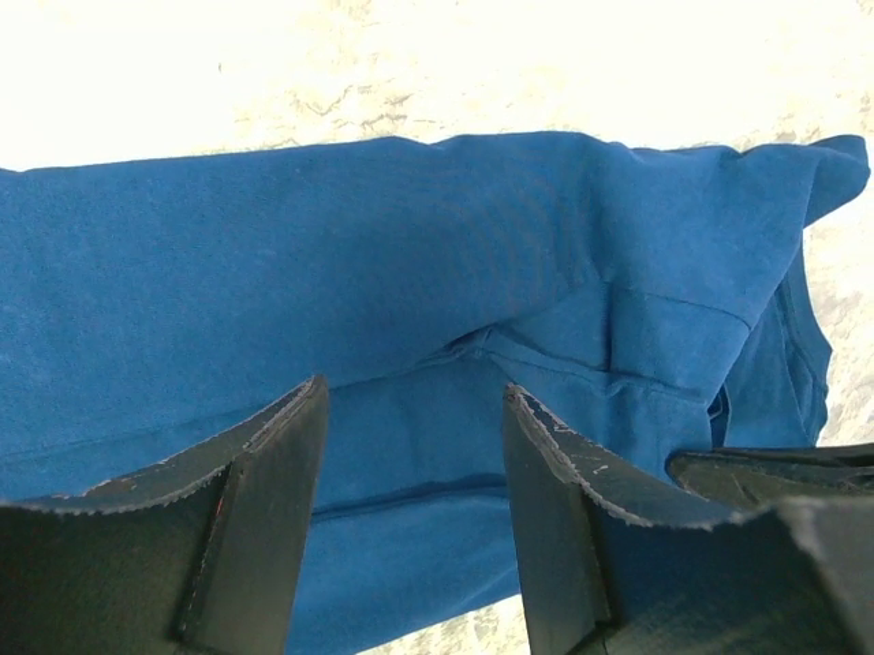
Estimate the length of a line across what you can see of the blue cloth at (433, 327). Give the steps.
Actual span ≈ 22.6 cm
Opposite edges: (427, 145), (444, 618)
Span in the image = √((444 − 427)² + (618 − 145)²) = 473 px
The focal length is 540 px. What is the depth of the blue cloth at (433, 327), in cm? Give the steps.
Depth = focal length × actual span ÷ span in the image = 540 × 22.6 ÷ 473 = 25.8 cm
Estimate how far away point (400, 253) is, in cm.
22.6
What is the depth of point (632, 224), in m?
0.245
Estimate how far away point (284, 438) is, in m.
0.108
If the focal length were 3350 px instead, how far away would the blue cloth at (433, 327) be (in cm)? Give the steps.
Depth = focal length × actual span ÷ span in the image = 3350 × 22.6 ÷ 473 = 160.1 cm
